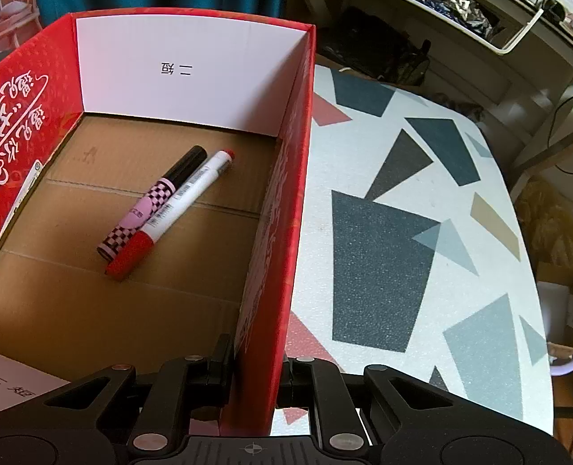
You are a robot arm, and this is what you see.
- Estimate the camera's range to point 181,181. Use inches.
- approx. 10.3 inches
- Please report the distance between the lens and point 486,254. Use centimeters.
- approx. 31.2 centimeters
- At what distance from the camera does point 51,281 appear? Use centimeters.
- approx. 19.6 centimeters
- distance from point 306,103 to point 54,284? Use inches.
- approx. 8.1 inches
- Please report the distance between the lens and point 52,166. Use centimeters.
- approx. 25.2 centimeters
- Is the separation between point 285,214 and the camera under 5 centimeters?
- no
